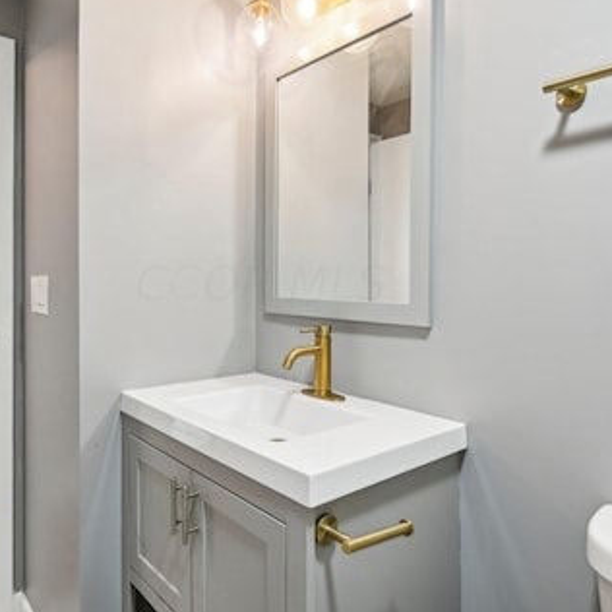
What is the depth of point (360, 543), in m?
0.833
